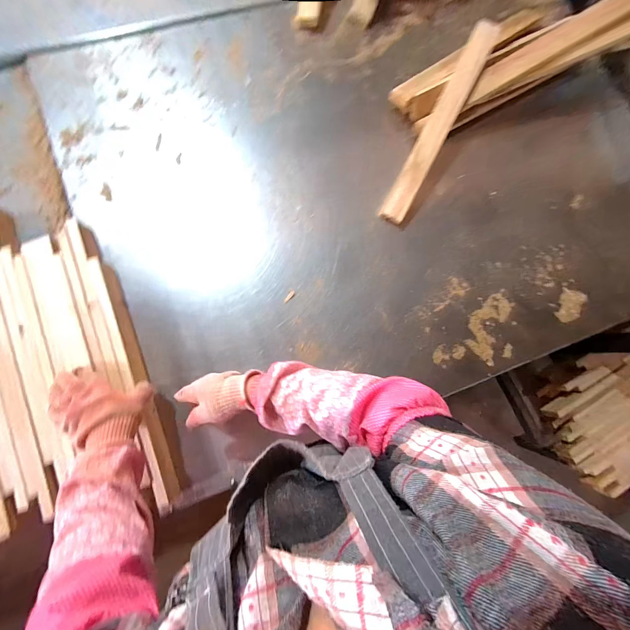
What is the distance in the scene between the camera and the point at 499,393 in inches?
48.49

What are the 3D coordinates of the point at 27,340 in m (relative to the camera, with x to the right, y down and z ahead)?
(-0.521, 0.046, 0.515)

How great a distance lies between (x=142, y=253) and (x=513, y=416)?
4.806 feet

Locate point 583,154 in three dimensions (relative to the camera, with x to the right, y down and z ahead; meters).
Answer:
(0.753, -0.450, 0.798)

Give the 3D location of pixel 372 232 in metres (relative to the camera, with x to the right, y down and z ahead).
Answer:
(0.130, -0.186, 0.639)

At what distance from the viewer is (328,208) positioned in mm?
643

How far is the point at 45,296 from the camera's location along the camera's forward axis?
0.523 m

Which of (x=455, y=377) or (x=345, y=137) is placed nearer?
(x=455, y=377)

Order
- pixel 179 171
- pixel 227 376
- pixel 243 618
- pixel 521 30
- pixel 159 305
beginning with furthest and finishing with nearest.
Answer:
pixel 521 30 → pixel 179 171 → pixel 159 305 → pixel 227 376 → pixel 243 618

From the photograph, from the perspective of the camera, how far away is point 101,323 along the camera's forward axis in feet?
1.691

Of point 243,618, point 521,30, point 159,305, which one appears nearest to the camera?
point 243,618

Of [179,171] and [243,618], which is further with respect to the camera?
[179,171]

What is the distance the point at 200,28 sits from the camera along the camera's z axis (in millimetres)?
664

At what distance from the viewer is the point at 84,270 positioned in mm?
524

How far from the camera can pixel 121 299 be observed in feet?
1.847

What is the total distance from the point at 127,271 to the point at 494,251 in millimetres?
817

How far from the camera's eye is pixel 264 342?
23.02 inches

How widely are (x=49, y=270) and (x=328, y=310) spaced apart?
53.1 cm

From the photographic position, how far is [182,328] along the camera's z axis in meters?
0.577

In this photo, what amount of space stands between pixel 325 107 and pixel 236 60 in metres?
0.229

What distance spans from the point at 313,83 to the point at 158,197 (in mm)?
461

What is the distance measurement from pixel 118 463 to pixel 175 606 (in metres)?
0.226

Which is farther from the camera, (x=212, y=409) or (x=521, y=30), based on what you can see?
(x=521, y=30)
